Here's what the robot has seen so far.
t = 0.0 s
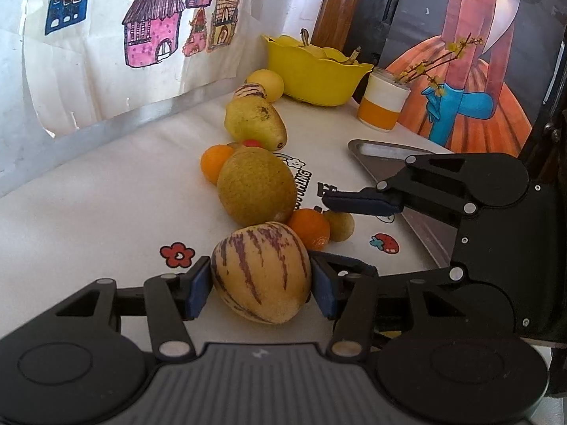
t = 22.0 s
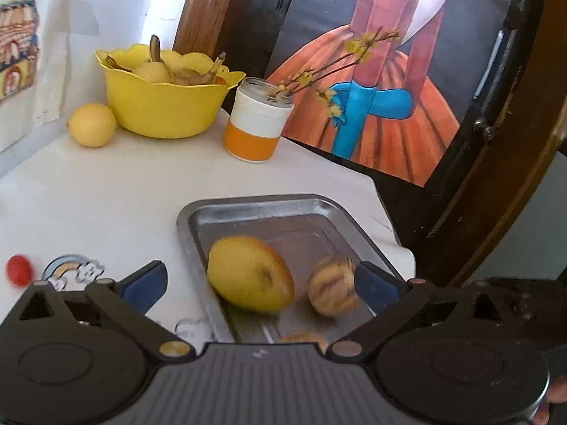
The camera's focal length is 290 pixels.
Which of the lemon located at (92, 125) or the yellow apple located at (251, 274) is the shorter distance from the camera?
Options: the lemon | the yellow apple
the yellow apple
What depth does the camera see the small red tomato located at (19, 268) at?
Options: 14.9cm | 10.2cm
14.9cm
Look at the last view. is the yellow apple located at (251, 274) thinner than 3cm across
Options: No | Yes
No
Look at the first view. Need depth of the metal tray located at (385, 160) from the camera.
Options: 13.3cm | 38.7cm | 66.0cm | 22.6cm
38.7cm
